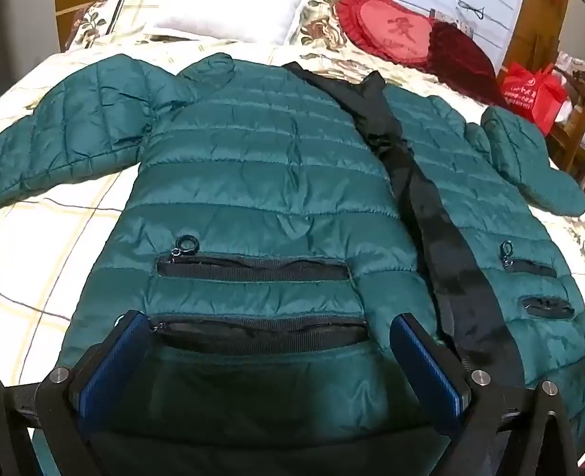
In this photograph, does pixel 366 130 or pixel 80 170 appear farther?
pixel 366 130

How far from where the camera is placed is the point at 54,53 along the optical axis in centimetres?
77.9

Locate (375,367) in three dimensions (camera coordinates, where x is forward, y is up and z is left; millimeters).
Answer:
(124, -61, -41)

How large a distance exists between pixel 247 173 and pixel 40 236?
0.568 ft

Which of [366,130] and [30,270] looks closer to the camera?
[30,270]

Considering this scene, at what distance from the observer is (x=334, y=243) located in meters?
0.177

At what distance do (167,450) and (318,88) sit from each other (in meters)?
0.400

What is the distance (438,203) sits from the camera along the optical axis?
0.729ft

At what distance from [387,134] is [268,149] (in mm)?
139

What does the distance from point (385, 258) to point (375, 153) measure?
0.444ft

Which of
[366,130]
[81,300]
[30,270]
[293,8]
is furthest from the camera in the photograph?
[293,8]

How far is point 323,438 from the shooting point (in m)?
0.100

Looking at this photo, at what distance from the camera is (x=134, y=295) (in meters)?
0.129

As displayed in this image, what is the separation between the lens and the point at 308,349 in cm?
12.7

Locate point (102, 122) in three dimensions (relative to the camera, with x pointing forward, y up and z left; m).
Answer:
(0.205, 0.106, 0.170)

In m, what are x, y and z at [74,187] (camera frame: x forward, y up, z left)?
(0.198, 0.045, 0.189)

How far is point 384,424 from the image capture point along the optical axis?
107 millimetres

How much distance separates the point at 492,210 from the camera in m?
0.244

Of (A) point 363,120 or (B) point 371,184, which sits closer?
(B) point 371,184

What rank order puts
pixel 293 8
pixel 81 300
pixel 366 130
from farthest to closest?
pixel 293 8 > pixel 366 130 > pixel 81 300

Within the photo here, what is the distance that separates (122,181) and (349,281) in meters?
0.198

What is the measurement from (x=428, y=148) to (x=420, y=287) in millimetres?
215

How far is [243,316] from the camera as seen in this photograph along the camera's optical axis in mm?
135
